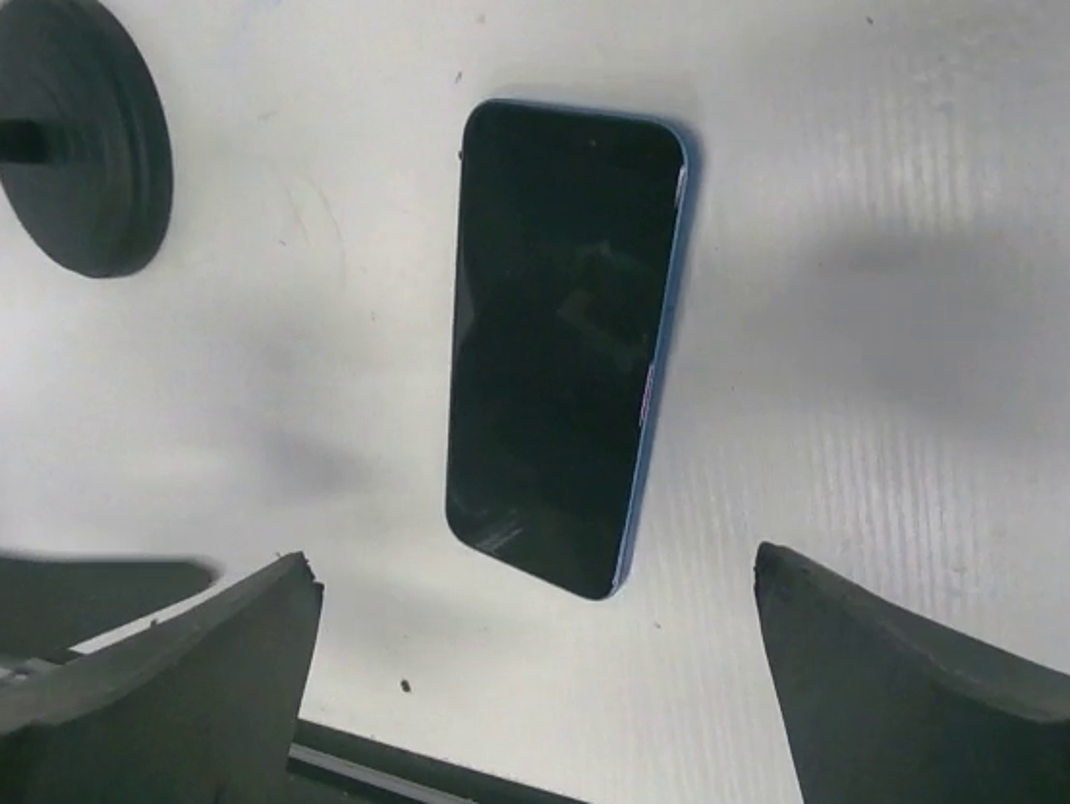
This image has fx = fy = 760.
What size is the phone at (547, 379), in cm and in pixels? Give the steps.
Physical size ≈ 14.3 cm
Edge pixels: (525, 571), (580, 112)
Size in the image = √((580 - 525)² + (571 - 112)²) = 462 px
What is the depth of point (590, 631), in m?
0.26
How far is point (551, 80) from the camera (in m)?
0.21
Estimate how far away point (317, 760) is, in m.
0.39
